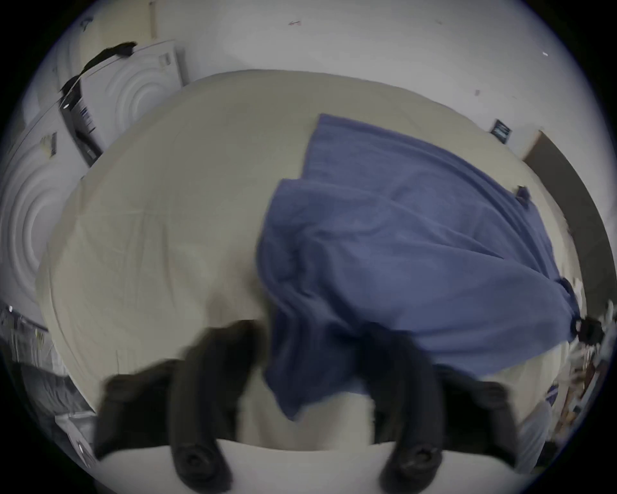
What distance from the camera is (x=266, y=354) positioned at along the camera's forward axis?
4.64 inches

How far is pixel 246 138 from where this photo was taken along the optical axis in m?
0.222

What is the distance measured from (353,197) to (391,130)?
194 millimetres

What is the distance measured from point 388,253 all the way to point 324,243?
6.6cm

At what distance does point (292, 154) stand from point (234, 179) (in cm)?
7.6

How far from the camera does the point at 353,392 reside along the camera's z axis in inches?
4.25

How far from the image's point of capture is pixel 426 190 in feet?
0.698

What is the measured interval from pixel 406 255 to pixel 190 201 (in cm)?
23.4

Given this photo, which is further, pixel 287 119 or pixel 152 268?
pixel 287 119

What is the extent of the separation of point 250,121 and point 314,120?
10.8 cm

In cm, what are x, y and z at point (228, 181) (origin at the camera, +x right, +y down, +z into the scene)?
(-8.9, -7.2, 17.9)

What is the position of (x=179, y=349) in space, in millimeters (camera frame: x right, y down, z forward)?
(-98, 77, 102)

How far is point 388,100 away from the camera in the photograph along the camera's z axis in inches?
14.51

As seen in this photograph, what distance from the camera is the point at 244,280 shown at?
0.430 ft

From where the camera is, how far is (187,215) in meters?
0.157

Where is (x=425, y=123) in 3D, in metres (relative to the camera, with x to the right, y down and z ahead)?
(0.274, -0.293, 0.306)

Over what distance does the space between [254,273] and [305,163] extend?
0.134 m

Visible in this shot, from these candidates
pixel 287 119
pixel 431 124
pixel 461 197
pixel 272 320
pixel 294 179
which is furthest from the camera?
pixel 431 124

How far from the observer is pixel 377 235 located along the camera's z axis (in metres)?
0.174

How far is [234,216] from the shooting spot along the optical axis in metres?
0.157

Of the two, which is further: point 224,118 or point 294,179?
point 224,118

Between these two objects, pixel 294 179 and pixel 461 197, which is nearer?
pixel 294 179

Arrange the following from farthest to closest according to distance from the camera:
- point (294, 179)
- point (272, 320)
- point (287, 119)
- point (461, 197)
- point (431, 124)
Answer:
point (431, 124)
point (287, 119)
point (461, 197)
point (294, 179)
point (272, 320)
